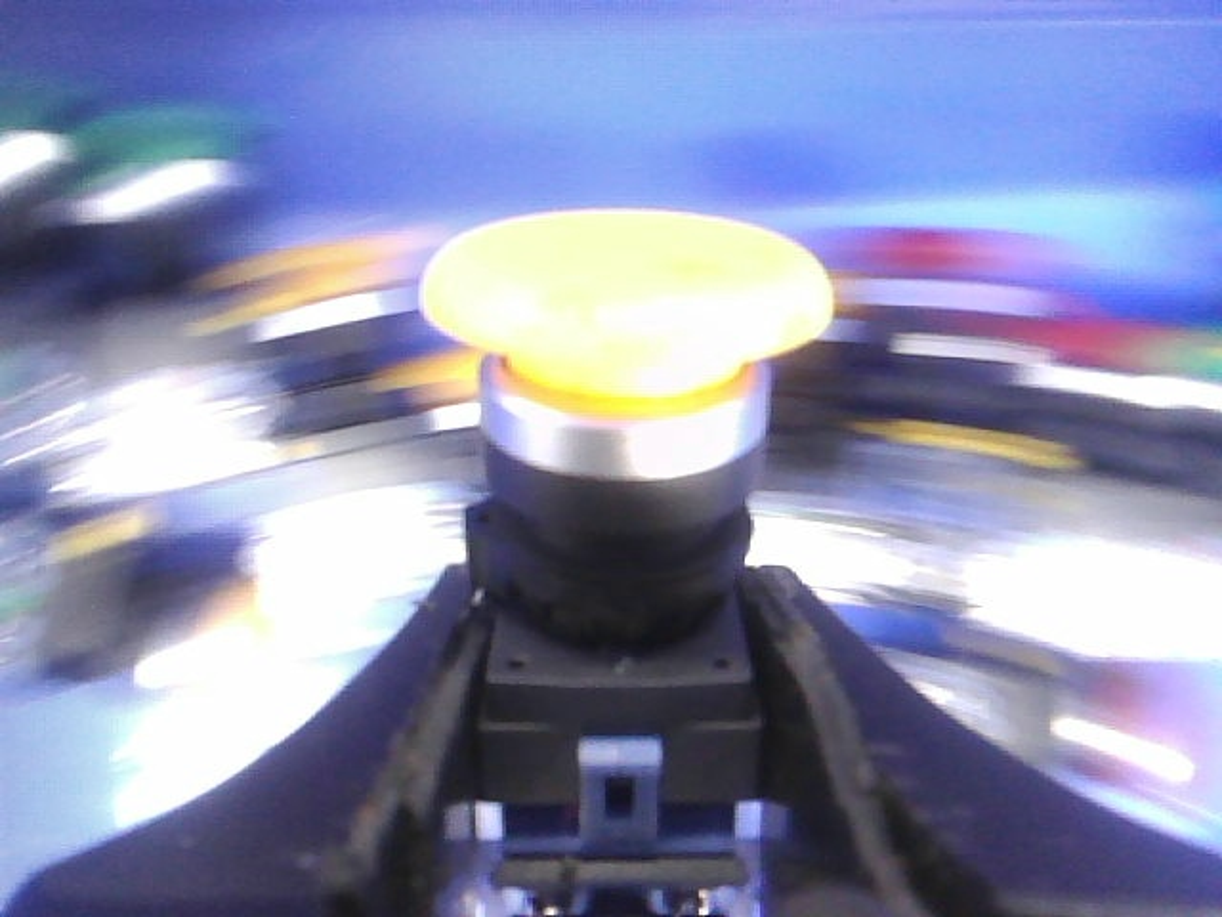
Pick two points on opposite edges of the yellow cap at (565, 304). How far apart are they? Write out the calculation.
True size ≈ 4.4 cm
Opposite edges: (422, 304), (831, 304)
Size in the image = 831 - 422 = 409 px
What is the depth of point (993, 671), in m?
0.232
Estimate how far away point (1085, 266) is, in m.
0.247
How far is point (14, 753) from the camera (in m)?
0.237
